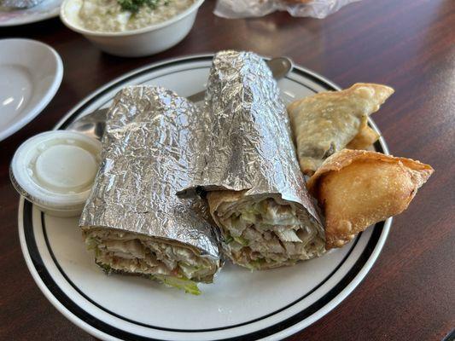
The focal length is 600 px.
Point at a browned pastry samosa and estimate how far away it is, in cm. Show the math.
Position in the image: (364, 190)
Edge pixels: (322, 208), (428, 164)
Size in the image = √((428 - 322)² + (208 - 164)²) = 115 px
Physical size ≈ 7.0 cm
Distance from the camera = focal length · physical size / size in the image = 600 · 7.0 / 115 = 36.5 cm
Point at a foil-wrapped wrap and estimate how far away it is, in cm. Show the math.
Position in the image: (253, 167)
Edge pixels: (225, 51), (277, 266)
Size in the image = √((277 - 225)² + (266 - 51)²) = 221 px
Physical size ≈ 13.7 cm
Distance from the camera = focal length · physical size / size in the image = 600 · 13.7 / 221 = 37.2 cm
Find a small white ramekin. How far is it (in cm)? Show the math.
Position in the image: (39, 187)
Edge pixels: (40, 209), (67, 131)
Size in the image = √((67 - 40)² + (209 - 131)²) = 83 px
Physical size ≈ 5.5 cm
Distance from the camera = focal length · physical size / size in the image = 600 · 5.5 / 83 = 39.8 cm
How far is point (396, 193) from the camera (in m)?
0.360
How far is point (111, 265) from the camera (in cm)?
37.3
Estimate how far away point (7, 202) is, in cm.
44.1
